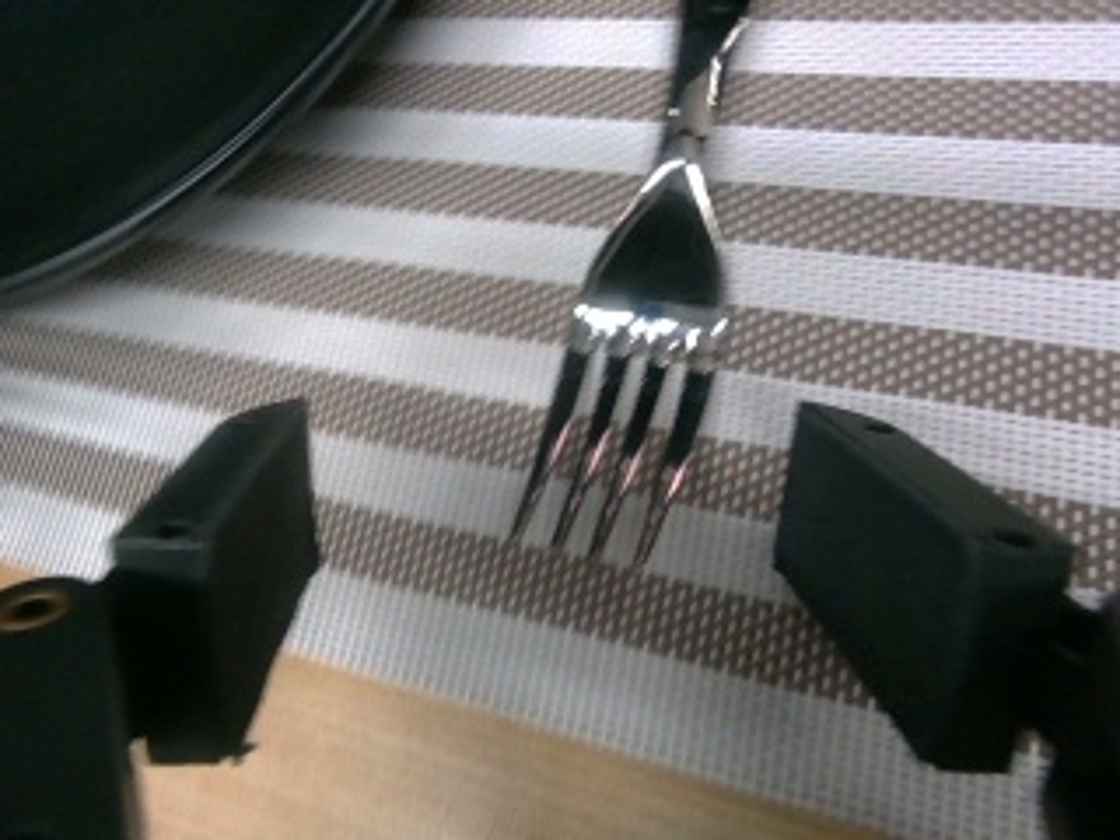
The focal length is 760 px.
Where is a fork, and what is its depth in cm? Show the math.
Pixel: (649, 313)
Edge pixels: (597, 261), (725, 297)
Apparent size = √((725 − 597)² + (297 − 261)²) = 133 px
True size ≈ 2.1 cm
Distance = focal length × true size ÷ apparent size = 760 × 2.1 ÷ 133 = 12.0 cm
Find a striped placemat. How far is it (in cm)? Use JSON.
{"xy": [964, 145], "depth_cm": 12.1}
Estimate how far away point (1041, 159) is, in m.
0.12
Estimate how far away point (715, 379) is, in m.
0.12
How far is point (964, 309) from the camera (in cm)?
11.4
